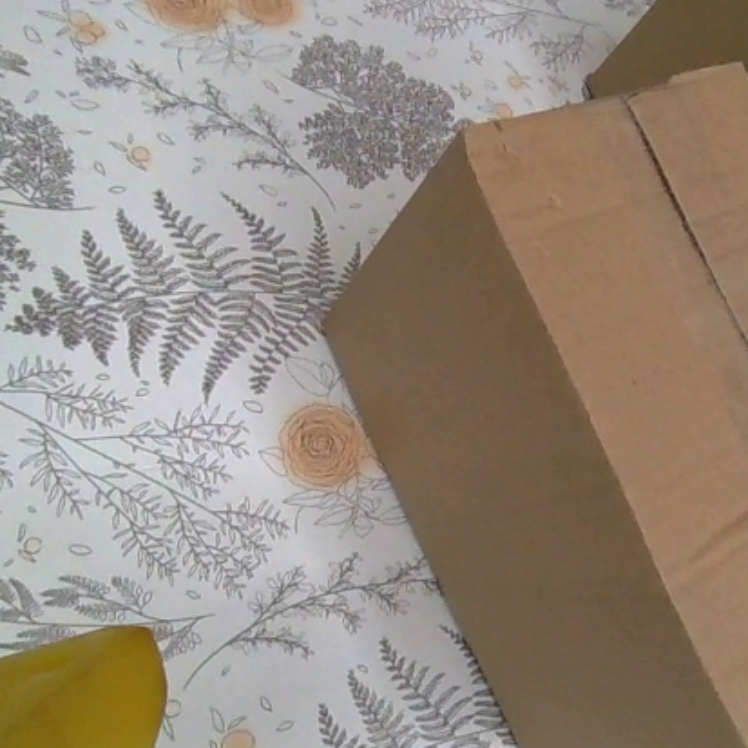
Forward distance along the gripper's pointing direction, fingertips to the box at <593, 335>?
0.117 meters

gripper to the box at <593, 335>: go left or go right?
Right

